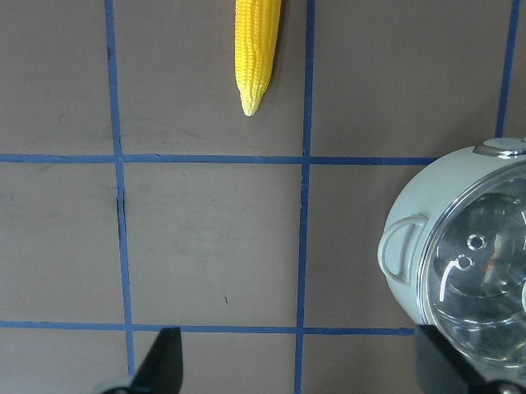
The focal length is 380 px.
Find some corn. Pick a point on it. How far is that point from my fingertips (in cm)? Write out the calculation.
Where the fingertips would meet: pixel (294, 334), depth ≈ 16.0 cm
Corn: pixel (256, 16), depth ≈ 41.0 cm
Ahead = object depth - fingertip depth = 41.0 - 16.0 = 25.0 cm
Right of the fingertips ≈ -2.2 cm
Down from the fingertips ≈ -25.3 cm
Straight-line distance = √(ahead² + right² + down²) = √(25.0² + (-2.2)² + (-25.3)²) = 35.6 cm
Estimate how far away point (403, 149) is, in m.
0.481
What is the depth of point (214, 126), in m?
0.480
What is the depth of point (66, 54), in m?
0.464
